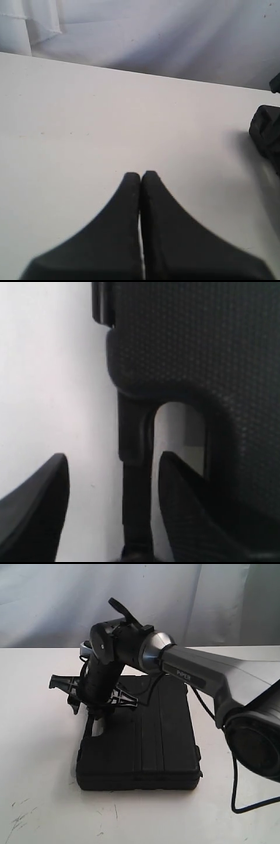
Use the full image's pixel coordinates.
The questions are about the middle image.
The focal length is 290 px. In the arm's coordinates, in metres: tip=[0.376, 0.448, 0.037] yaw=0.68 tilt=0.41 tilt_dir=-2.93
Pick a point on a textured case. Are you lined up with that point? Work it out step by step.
Textured case: at (202, 340)
Spot straight below the gripper: (139, 457)
Offset right in the image ≈ 0.031 m
Offset up in the image ≈ 0.059 m
Image right, in the arm's axes = (cos(yaw), sin(yaw)) = (cos(0.68), sin(0.68)) = (0.778, 0.629)
Image up, in the arm's axes = (-sin(yaw), cos(yaw)) = (-0.629, 0.778)
Move = offset right · image right + offset up · image up = 0.031 · (0.778, 0.629) + 0.059 · (-0.629, 0.778) = (-0.013, 0.065) m
Goal = tip + move = (0.376, 0.448) + (-0.013, 0.065) = (0.363, 0.513) m
Length of the move = √((-0.013)² + 0.065²) = 0.066 m
Lined up (within 0.02 m)? 0.066 ≥ 0.02, so no
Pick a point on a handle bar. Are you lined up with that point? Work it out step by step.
Handle bar: at (135, 439)
Spot straight below the gripper: (139, 457)
Offset right in the image ≈ 0.008 m
Offset up in the image ≈ 0.023 m
Image right, in the arm's axes = (cos(yaw), sin(yaw)) = (cos(0.68), sin(0.68)) = (0.778, 0.629)
Image up, in the arm's axes = (-sin(yaw), cos(yaw)) = (-0.629, 0.778)
Move = offset right · image right + offset up · image up = 0.008 · (0.778, 0.629) + 0.023 · (-0.629, 0.778) = (-0.008, 0.023) m
Goal = tip + move = (0.376, 0.448) + (-0.008, 0.023) = (0.368, 0.471) m
Length of the move = √((-0.008)² + 0.023²) = 0.024 m
Lined up (within 0.02 m)? 0.024 ≥ 0.02, so no
